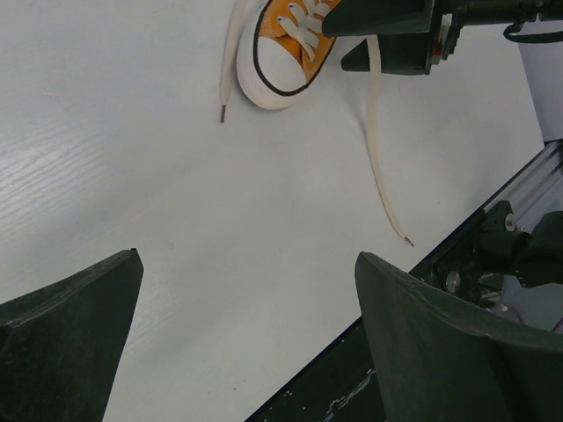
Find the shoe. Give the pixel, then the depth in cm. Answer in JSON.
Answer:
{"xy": [289, 43], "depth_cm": 35.9}

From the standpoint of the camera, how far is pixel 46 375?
8.2 cm

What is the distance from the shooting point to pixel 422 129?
521 millimetres

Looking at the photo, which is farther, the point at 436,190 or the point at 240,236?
the point at 436,190

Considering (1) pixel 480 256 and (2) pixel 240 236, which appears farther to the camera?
(1) pixel 480 256

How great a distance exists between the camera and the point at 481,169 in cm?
59.3

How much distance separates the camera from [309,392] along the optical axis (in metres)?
0.418

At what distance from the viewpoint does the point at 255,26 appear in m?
0.360

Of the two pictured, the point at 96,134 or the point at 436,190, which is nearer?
the point at 96,134

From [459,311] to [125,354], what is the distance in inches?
11.95

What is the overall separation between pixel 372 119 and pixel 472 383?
433mm

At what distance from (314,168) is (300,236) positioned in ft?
0.254

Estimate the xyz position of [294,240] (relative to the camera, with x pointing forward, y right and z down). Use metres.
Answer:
(0.410, 0.013, 0.032)

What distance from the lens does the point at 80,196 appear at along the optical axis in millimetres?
299

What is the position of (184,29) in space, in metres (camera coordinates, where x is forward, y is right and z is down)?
(0.345, -0.089, -0.166)

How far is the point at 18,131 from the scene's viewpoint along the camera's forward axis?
0.907ft

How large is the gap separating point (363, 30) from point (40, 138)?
263 millimetres

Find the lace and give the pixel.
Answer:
[373, 150]

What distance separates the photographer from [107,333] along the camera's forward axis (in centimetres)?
11.4
